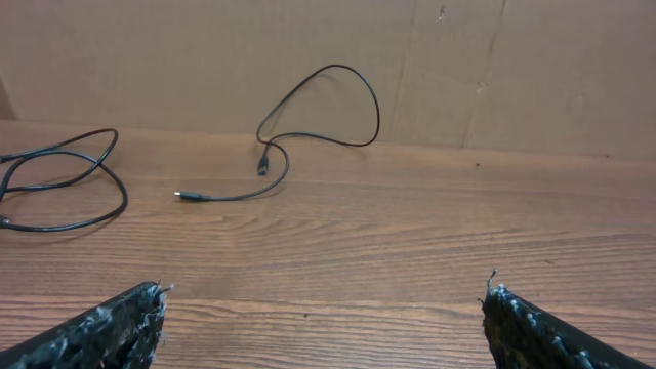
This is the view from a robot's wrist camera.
1. Lateral offset, tool tip to the small plug at x=262, y=165?
A: left: 100 mm
B: right: 100 mm
A: left: 100 mm
2. What is the projected distance from the fingertips to the small plug at x=262, y=165 along the approach direction?
A: 270 mm
B: 395 mm
C: 184 mm
D: 126 mm
B: 395 mm
